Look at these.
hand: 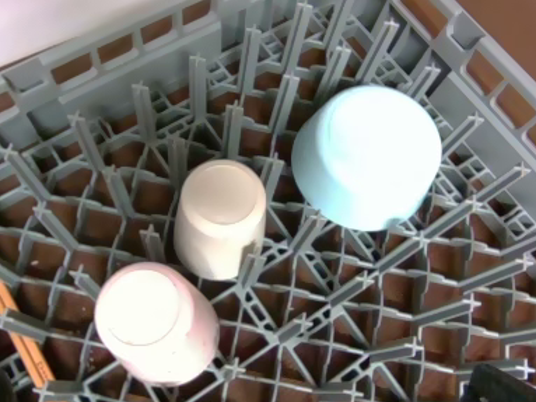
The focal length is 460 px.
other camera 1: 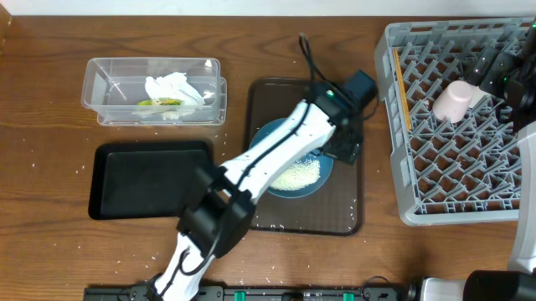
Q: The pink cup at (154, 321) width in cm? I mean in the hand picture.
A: 5.8 centimetres
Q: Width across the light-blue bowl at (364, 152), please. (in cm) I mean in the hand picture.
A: 11.1 centimetres
